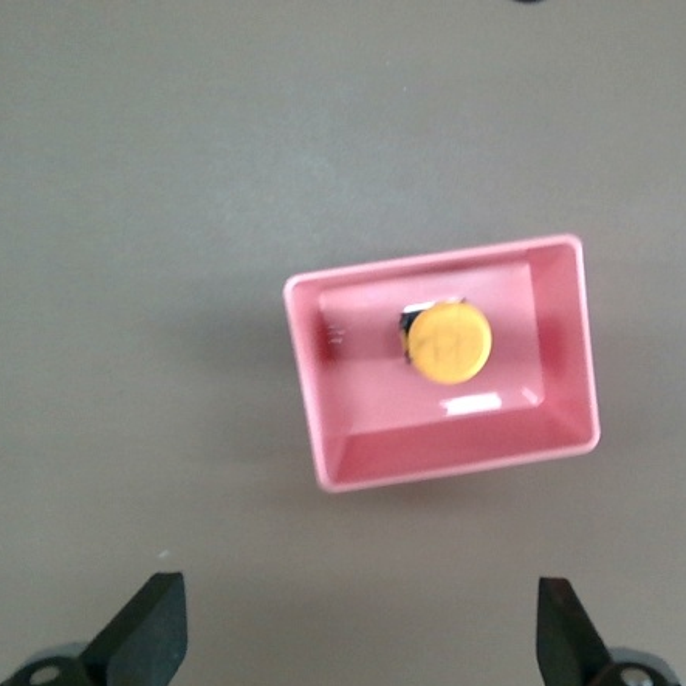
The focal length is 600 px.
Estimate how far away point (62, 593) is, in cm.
37.8
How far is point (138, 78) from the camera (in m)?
0.329
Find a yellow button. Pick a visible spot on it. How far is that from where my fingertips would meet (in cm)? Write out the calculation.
Where the fingertips would meet: at (367, 592), depth ≈ 16.4 cm
Yellow button: at (449, 339), depth ≈ 28.0 cm
Ahead = object depth - fingertip depth = 28.0 - 16.4 = 11.6 cm
Right of the fingertips ≈ 3.1 cm
Down from the fingertips ≈ -7.6 cm
Distance = sqrt(ahead^2 + right^2 + down^2) = sqrt(11.6^2 + 3.1^2 + (-7.6)^2) = 14.2 cm
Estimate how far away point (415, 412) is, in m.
0.369
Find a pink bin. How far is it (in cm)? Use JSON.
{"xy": [387, 425], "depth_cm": 36.9}
